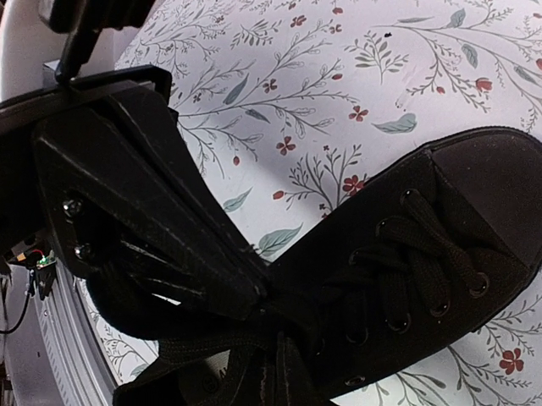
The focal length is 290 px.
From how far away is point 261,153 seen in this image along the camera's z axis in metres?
0.207

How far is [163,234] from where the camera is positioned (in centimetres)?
6.9

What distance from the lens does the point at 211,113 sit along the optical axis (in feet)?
0.821

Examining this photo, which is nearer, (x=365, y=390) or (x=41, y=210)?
(x=41, y=210)

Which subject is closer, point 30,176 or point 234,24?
point 30,176

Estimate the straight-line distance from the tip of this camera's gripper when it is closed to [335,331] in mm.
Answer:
23

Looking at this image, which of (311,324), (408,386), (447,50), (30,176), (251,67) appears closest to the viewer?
(30,176)

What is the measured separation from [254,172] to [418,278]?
0.140 meters

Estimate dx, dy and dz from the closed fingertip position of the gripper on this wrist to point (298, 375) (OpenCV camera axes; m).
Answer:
(0.006, -0.005, -0.026)

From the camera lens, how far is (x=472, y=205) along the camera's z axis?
9.3 centimetres

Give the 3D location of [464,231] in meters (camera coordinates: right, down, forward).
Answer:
(0.072, 0.011, 0.092)

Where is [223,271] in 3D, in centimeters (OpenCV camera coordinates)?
(-1.2, 1.8, 7.1)

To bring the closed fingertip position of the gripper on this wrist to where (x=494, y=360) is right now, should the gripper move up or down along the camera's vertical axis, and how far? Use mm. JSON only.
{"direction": "down", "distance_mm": 27}

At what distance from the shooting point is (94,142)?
67 millimetres

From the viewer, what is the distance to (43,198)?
7.3 cm

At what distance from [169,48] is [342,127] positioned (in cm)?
30.3

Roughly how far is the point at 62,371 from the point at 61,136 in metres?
0.407

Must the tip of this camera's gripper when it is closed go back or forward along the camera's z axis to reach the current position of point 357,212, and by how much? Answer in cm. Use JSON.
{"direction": "forward", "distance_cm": 3.3}

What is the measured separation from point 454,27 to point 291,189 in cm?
17.3

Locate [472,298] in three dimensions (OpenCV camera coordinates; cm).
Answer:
(7.3, 3.5, 8.3)

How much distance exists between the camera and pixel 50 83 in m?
0.079

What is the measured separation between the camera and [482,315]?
0.086 metres

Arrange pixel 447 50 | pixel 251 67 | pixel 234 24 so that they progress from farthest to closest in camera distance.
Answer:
1. pixel 234 24
2. pixel 251 67
3. pixel 447 50

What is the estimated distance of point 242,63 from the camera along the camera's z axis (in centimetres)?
25.1

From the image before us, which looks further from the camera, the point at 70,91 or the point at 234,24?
the point at 234,24

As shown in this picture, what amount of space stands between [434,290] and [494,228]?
0.034m

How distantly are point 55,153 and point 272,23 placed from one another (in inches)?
10.22
